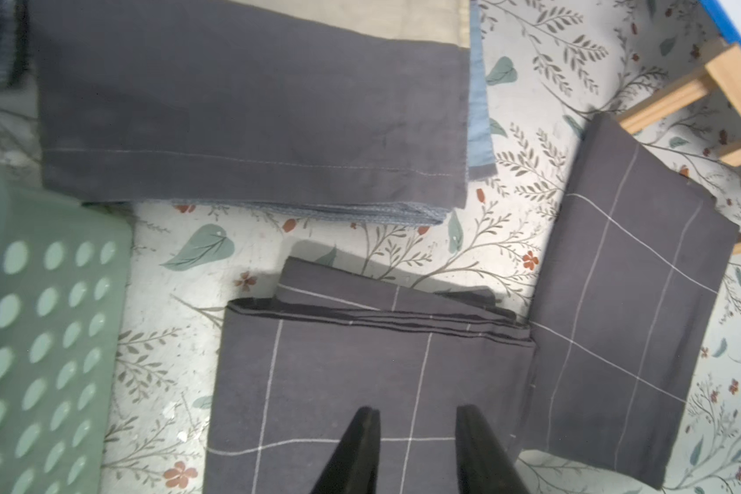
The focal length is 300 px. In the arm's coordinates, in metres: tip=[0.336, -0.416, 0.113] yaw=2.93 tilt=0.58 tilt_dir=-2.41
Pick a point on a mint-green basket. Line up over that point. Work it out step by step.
Mint-green basket: pixel (67, 390)
Where the gripper would land: (362, 344)
Offset right in the picture ≈ -0.120 m
Offset up in the picture ≈ 0.001 m
Picture right, in the arm's axes = (cos(yaw), sin(yaw)) = (cos(2.93), sin(2.93)) = (-0.978, 0.210)
Picture up, in the arm's axes = (-sin(yaw), cos(yaw)) = (-0.210, -0.978)
Move = offset right · picture right + offset up · picture up = -0.120 · (-0.978, 0.210) + 0.001 · (-0.210, -0.978) = (0.117, -0.026) m
New position = tip + move = (0.336, -0.416) + (0.117, -0.026) = (0.453, -0.442) m
Length of the move = √(0.117² + (-0.026)²) = 0.120 m
Lined up already (within 0.02 m)? 0.120 ≥ 0.02, so no
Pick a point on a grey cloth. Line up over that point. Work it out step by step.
Grey cloth: pixel (641, 239)
Where the gripper would land: (362, 344)
Offset right in the picture ≈ 0.243 m
Offset up in the picture ≈ 0.058 m
Picture right, in the arm's axes = (cos(yaw), sin(yaw)) = (cos(2.93), sin(2.93)) = (-0.978, 0.210)
Picture up, in the arm's axes = (-sin(yaw), cos(yaw)) = (-0.210, -0.978)
Move = offset right · picture right + offset up · picture up = 0.243 · (-0.978, 0.210) + 0.058 · (-0.210, -0.978) = (-0.250, -0.006) m
New position = tip + move = (0.336, -0.416) + (-0.250, -0.006) = (0.086, -0.422) m
Length of the move = √((-0.250)² + (-0.006)²) = 0.250 m
Lined up already (within 0.02 m)? 0.250 ≥ 0.02, so no
